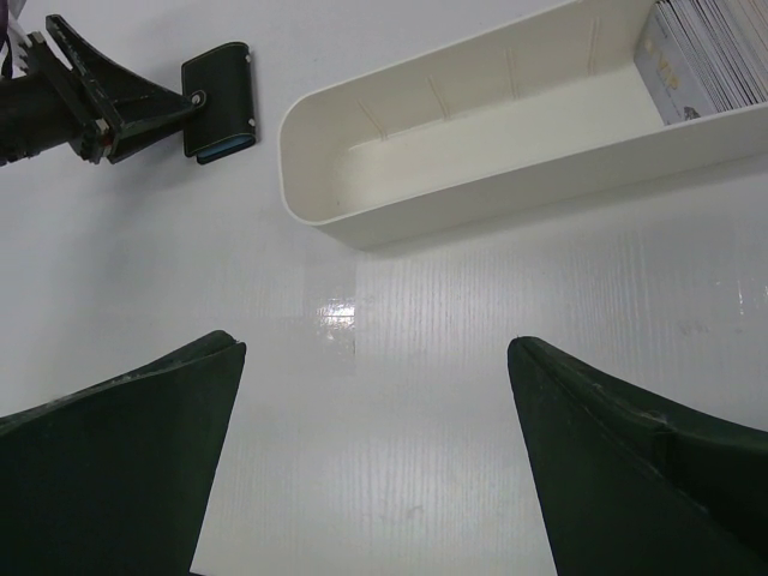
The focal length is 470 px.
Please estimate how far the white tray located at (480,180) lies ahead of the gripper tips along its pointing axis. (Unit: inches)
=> around 5.8 in
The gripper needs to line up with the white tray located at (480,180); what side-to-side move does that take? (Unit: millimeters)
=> right: 62 mm
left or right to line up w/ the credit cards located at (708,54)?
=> right
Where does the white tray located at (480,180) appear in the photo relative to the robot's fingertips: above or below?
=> above
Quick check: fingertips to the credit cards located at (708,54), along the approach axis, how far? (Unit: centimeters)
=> around 19.9 cm
